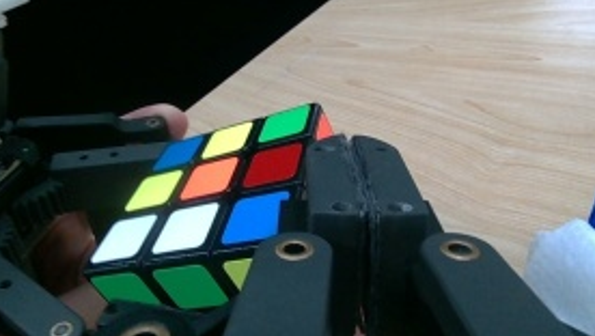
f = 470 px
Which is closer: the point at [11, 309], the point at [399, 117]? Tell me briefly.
The point at [11, 309] is closer to the camera.
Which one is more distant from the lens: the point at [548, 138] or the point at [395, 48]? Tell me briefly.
The point at [395, 48].
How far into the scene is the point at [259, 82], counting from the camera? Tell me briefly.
48.1 centimetres, roughly.
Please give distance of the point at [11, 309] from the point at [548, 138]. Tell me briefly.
Approximately 26.9 centimetres.
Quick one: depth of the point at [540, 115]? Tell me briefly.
The depth is 28.4 centimetres.
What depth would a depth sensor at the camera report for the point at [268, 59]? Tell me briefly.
I'd say 51.5 centimetres.
